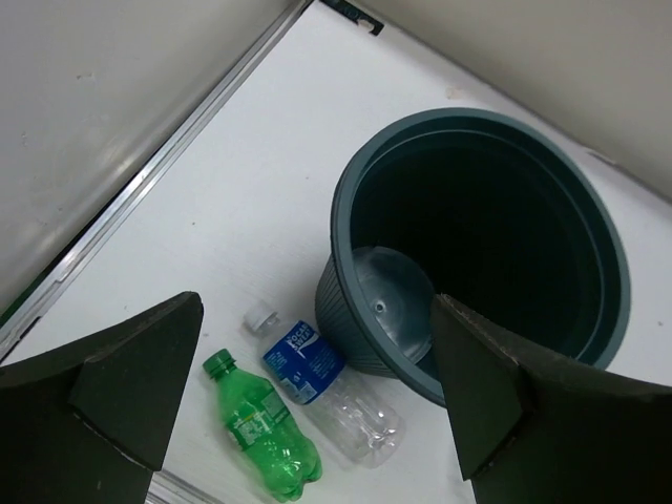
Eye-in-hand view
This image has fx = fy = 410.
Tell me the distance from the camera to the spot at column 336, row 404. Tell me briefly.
Close to 47.1 cm.
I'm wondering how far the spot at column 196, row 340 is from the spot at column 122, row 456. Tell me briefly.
Roughly 5.2 cm.
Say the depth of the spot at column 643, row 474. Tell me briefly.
Around 5.1 cm.
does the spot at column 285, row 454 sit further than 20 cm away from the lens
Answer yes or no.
Yes
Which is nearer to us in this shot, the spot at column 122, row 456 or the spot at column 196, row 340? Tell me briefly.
That would be the spot at column 122, row 456.
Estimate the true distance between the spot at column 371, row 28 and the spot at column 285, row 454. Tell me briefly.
Approximately 62.8 cm.
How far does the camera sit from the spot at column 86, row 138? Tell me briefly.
About 41.2 cm from the camera.
